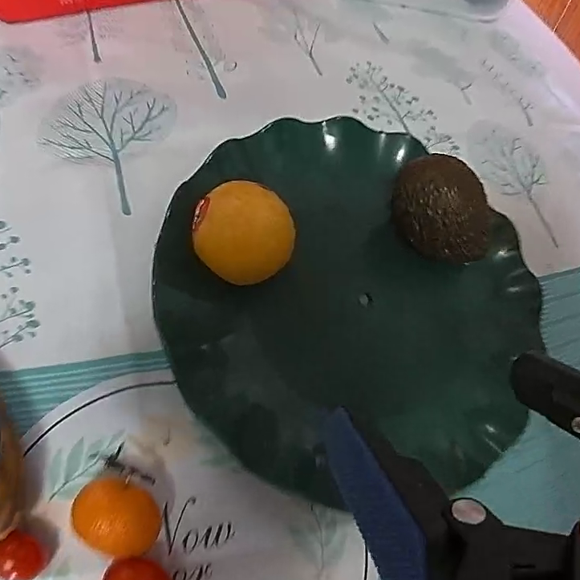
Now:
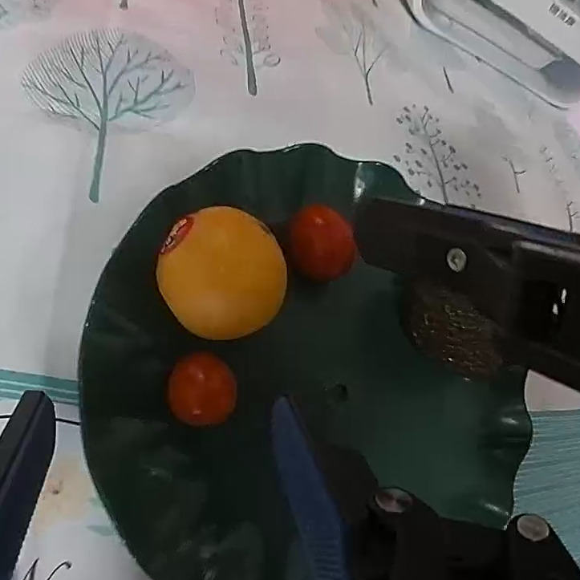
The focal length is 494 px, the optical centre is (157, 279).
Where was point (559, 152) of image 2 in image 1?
[499, 59]
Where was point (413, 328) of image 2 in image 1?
[407, 232]
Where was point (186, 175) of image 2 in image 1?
[192, 172]
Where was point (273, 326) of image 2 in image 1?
[296, 265]
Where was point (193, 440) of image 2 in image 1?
[262, 366]
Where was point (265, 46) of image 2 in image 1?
[221, 57]
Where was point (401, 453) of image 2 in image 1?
[434, 335]
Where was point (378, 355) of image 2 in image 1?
[387, 264]
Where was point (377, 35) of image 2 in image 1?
[309, 17]
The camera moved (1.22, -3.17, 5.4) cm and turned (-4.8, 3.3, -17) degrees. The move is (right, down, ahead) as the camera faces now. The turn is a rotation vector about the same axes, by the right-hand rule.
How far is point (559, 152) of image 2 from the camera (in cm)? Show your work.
Match in image 1: (499, 59)
Lens distortion: too large to triangulate
Depth by eye ~ 34.6 cm
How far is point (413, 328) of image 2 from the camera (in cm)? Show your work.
Match in image 1: (407, 232)
Lens distortion: too large to triangulate
Depth by eye ~ 21.6 cm
